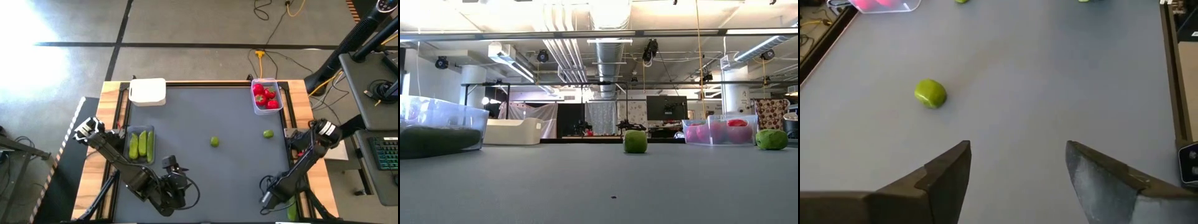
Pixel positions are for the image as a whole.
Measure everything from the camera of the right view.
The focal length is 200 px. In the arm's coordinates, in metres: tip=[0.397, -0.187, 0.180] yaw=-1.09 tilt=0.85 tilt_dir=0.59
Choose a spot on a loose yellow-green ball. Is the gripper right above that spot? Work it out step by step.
Loose yellow-green ball: pixel (930, 93)
Going straight down, the gripper lands at: (1026, 193)
Gap right in the picture ≈ -0.148 m
Gap up in the picture ≈ 0.154 m
Picture right, in the arm's axes = (cos(yaw), sin(yaw)) = (cos(-1.09), sin(-1.09)) = (0.462, -0.887)
Picture up, in the arm's axes = (-sin(yaw), cos(yaw)) = (0.887, 0.462)
Move = gap right · picture right + gap up · picture up = -0.148 · (0.462, -0.887) + 0.154 · (0.887, 0.462) = (0.068, 0.202) m
Goal = tip + move = (0.397, -0.187) + (0.068, 0.202) = (0.465, 0.015) m
Distance to move = √(0.068² + 0.202²) = 0.213 m
Lined up (within 0.02 m)? 0.213 ≥ 0.02, so no
